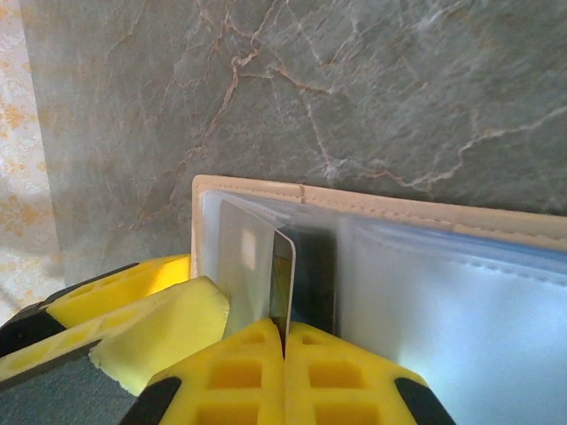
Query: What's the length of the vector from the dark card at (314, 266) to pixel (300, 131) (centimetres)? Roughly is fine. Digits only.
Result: 4
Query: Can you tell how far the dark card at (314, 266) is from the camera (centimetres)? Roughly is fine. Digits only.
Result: 9
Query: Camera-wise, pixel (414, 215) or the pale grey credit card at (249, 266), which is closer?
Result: pixel (414, 215)
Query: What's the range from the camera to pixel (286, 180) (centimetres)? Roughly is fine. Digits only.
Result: 11
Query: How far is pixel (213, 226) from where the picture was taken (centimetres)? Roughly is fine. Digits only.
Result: 13
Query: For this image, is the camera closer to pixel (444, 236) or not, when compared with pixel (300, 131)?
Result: Yes
